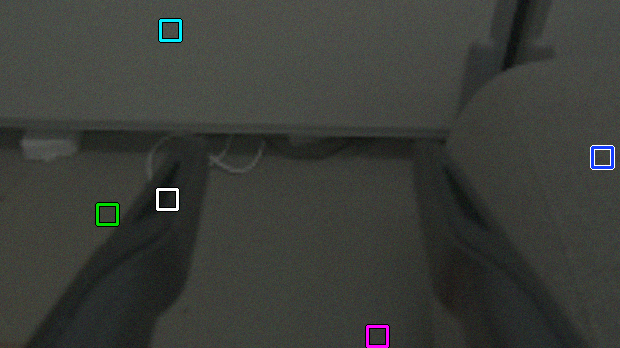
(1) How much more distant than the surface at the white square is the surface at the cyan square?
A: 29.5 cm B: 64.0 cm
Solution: B
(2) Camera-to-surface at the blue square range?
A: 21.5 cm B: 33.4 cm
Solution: B
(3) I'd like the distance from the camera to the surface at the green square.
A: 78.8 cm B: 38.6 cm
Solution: A
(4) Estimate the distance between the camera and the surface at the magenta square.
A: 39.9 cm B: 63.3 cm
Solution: B
